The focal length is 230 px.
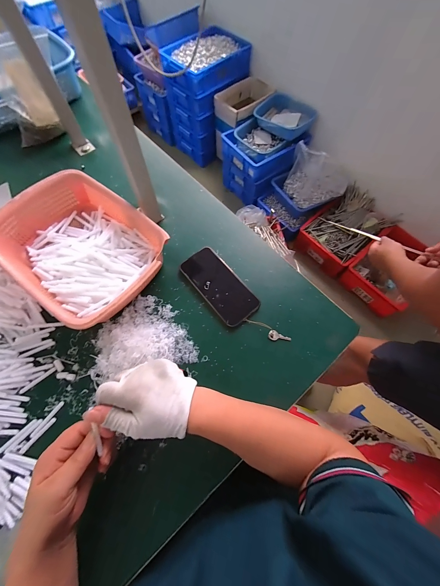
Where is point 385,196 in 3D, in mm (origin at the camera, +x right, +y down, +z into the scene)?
(819, -480, 1162)

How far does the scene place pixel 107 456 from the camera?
0.28 metres

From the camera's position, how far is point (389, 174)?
1117 mm

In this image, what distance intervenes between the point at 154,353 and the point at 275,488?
24.6 centimetres

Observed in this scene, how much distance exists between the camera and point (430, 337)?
3.447 ft

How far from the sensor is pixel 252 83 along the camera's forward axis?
4.264 feet

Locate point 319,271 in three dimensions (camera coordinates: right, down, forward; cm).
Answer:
(51.7, -11.0, 122.3)

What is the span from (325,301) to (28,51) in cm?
71.3

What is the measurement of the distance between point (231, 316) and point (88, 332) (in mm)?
251

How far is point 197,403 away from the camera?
0.963ft

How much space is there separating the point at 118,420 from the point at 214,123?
155.1 centimetres

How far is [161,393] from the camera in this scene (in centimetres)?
28.4

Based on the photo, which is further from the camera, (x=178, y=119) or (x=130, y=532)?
(x=178, y=119)

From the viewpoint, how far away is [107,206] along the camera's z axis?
484 millimetres

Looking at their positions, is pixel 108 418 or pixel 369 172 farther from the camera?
pixel 369 172

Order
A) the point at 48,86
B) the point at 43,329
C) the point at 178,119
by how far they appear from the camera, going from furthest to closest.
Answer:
1. the point at 178,119
2. the point at 48,86
3. the point at 43,329

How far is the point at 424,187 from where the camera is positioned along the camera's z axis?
1.05m

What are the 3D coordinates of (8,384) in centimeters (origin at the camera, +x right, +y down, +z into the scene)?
(-33.3, 14.4, 36.8)

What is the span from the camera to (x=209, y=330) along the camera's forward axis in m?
0.42

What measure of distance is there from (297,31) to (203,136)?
1032mm

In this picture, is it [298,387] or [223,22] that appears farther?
[223,22]

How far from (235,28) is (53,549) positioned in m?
2.52

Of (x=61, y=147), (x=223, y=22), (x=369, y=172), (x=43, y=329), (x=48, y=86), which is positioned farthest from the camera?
(x=223, y=22)
